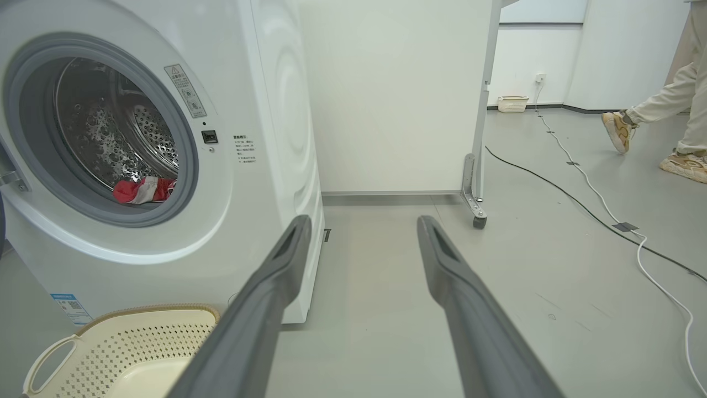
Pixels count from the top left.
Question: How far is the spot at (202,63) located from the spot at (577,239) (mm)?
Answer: 1134 millimetres

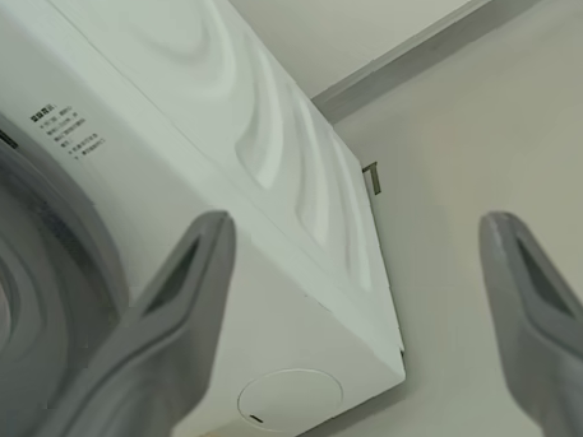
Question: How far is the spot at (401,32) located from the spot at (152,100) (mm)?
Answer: 639 millimetres

